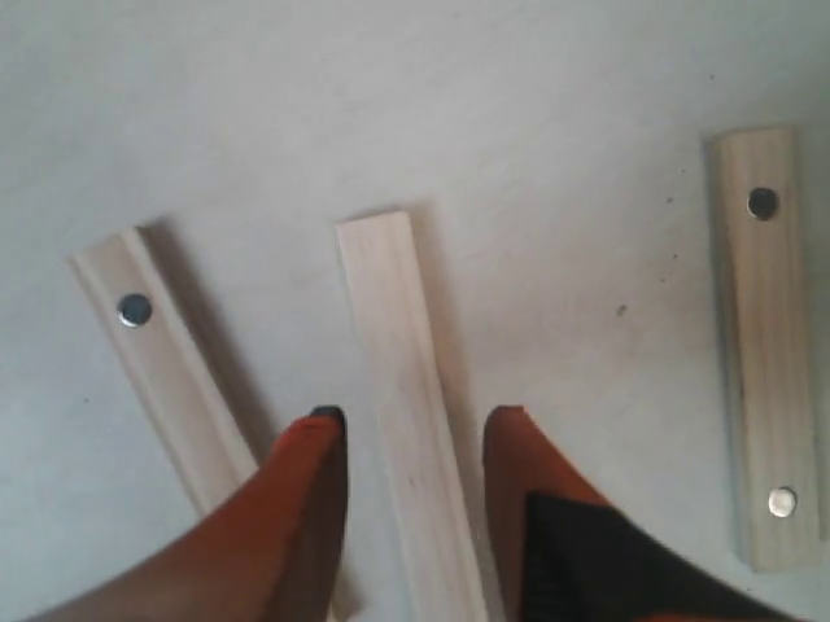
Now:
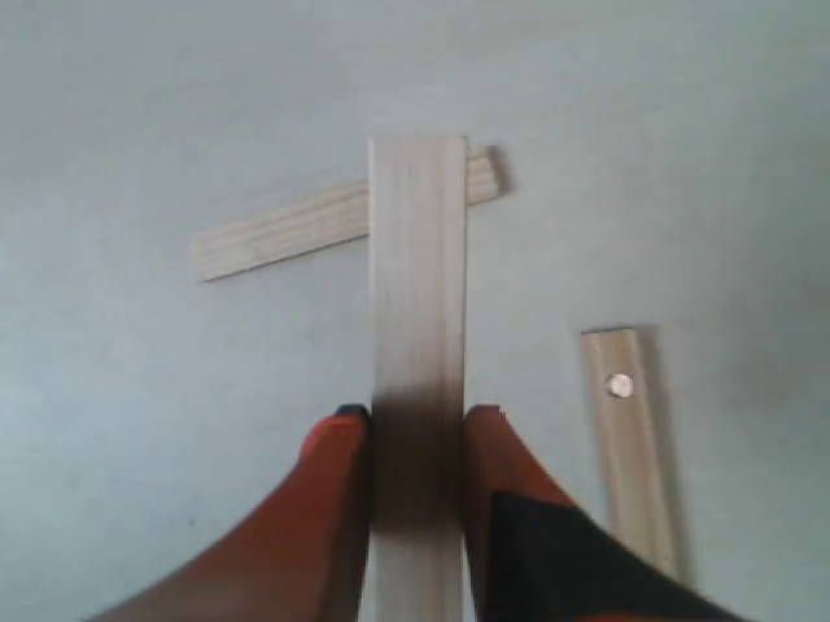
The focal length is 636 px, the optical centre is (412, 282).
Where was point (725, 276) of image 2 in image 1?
[234, 116]
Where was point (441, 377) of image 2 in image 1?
moved
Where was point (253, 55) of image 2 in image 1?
out of view
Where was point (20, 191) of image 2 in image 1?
out of view
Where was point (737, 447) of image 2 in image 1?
[320, 327]
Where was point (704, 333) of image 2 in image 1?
[233, 198]
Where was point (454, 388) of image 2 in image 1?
moved
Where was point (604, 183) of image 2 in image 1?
[36, 40]
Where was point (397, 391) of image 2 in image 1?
moved
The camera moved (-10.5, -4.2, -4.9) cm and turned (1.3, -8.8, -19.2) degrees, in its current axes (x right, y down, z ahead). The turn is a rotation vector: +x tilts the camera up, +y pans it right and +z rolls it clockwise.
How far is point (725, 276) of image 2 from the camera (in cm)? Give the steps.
Same point in image 1: (234, 116)
Lens distortion: small
Corrected for the turn = (234, 116) rotated by (-1.3, 8.8, 19.2) degrees = (394, 103)
Shift in x = 394 − 725 = -331 px
Pixels from centre = 394 − 412 = -18 px
Depth = (focal length × move right − pixels from centre × move ahead) ÷ shift = (636 × (-10.5) − (-18) × (-4.9)) ÷ (-331) = (-6678 − 88.2) ÷ (-331) = -6766.2 ÷ (-331) = 20.4 cm
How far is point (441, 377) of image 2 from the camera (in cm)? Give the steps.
Same point in image 1: it moved, so can't triangulate
Depth by eye ≈ 10.7 cm
